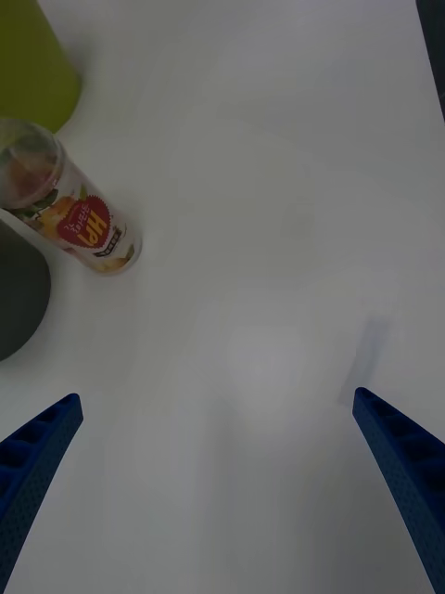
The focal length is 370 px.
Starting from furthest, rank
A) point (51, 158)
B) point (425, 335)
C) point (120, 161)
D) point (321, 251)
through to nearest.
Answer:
point (120, 161) > point (321, 251) > point (425, 335) > point (51, 158)

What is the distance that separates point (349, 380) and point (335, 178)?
0.639 ft

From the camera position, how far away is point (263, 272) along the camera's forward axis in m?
0.350

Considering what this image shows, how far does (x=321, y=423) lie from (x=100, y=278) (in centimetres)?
26.3

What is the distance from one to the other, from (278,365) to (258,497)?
0.109 metres

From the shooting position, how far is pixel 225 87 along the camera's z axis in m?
0.424

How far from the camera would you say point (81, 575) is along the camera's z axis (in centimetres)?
31.2

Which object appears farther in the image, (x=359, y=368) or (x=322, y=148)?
(x=322, y=148)

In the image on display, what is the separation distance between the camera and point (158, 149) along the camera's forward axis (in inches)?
16.64

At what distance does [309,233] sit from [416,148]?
5.21 inches

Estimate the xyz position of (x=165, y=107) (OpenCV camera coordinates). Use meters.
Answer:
(-0.068, -0.232, 0.439)

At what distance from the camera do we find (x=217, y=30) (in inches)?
17.83

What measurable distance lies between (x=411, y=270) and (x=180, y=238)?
0.731 ft

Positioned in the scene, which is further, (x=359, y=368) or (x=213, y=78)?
(x=213, y=78)

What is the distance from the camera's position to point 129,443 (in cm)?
33.4

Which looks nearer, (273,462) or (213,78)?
(273,462)

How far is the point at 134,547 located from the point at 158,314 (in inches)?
8.06

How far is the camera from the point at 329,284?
0.331m

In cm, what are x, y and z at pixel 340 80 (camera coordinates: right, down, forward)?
(12.9, -23.5, 38.9)

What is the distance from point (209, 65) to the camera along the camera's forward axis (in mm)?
440

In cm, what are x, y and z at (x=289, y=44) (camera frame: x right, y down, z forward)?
(8.0, -29.6, 41.9)

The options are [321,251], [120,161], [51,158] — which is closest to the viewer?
[51,158]

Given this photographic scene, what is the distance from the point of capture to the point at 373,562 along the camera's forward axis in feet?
0.869
